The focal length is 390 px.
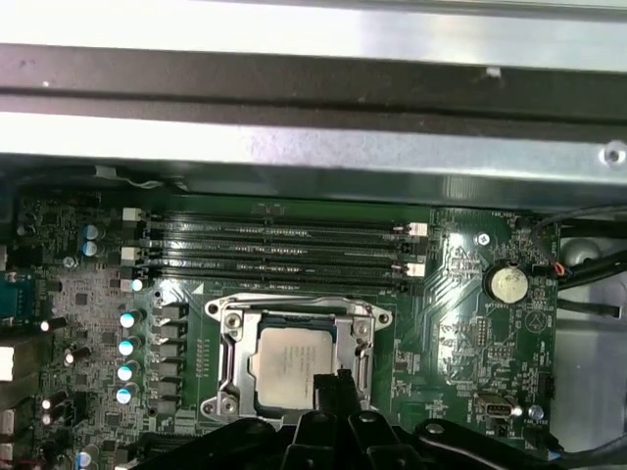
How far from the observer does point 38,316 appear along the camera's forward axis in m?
0.216

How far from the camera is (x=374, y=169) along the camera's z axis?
0.065 metres

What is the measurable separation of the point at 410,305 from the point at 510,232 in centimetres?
6.9

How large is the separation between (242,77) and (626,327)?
26.7 cm

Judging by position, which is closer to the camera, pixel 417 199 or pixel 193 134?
pixel 193 134

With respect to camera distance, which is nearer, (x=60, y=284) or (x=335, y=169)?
(x=335, y=169)

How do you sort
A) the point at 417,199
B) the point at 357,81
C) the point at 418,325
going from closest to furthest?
the point at 357,81 → the point at 417,199 → the point at 418,325

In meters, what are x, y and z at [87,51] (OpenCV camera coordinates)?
(-0.038, -0.032, 0.064)

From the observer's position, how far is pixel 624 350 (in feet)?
0.745

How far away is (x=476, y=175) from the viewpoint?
0.066 metres

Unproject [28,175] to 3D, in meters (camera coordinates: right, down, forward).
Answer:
(-0.118, -0.027, 0.161)

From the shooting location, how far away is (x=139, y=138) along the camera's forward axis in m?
0.066

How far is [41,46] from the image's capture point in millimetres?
65

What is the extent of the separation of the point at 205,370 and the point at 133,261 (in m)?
0.071

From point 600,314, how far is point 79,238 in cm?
30.4

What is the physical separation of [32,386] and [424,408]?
21.6cm

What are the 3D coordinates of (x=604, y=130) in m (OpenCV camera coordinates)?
(0.049, -0.018, 0.064)

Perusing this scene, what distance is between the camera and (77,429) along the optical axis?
0.216m

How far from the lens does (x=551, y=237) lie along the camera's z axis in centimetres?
21.3

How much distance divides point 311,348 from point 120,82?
0.552 feet

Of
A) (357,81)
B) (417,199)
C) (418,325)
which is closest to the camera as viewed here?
(357,81)

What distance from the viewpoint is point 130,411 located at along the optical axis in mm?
216
